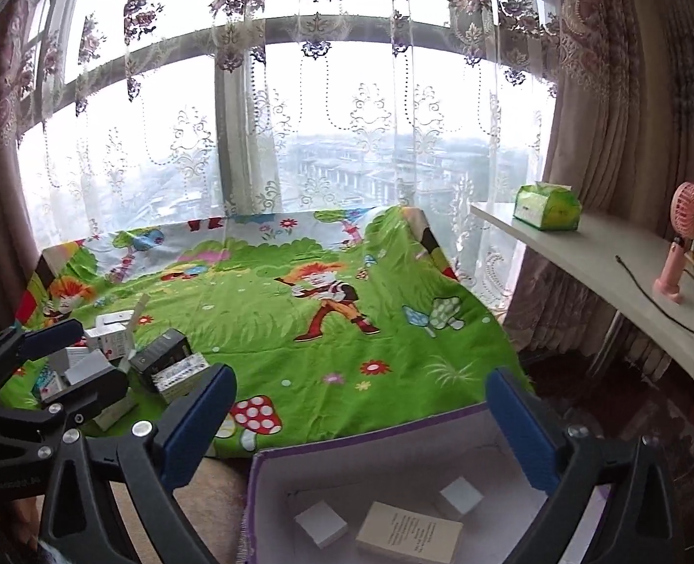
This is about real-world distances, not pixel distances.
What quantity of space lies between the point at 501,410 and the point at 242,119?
79.0 centimetres

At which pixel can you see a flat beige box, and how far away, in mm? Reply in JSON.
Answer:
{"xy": [408, 533], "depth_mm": 209}

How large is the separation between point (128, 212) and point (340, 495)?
87.6 centimetres

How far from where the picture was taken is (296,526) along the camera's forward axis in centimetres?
24.2

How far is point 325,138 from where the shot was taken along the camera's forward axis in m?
0.706

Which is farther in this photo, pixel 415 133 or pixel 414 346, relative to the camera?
pixel 415 133

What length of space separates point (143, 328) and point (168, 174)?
0.474 meters

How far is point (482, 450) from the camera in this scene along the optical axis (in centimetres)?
32.6

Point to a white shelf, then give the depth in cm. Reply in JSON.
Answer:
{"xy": [615, 271], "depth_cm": 35.2}

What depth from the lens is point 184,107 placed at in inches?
23.62

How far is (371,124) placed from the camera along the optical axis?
706mm

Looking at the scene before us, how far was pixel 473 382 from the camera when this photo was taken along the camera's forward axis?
317 millimetres

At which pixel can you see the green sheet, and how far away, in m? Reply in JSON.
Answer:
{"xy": [308, 324], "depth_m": 0.435}

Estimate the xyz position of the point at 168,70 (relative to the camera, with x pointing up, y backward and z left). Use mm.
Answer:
(531, -519, 463)

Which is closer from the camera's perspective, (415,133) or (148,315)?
(148,315)

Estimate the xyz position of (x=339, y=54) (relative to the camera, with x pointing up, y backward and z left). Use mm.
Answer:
(558, -585, 26)

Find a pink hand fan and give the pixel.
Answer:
(682, 243)

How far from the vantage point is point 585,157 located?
618mm

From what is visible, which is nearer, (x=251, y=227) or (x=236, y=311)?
(x=236, y=311)

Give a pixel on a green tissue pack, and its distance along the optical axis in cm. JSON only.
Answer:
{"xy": [545, 208], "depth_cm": 47.6}

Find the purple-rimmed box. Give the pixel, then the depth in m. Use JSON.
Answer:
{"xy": [255, 488], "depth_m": 0.208}

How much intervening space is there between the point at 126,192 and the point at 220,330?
1.995 feet

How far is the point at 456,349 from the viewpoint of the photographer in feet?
1.205
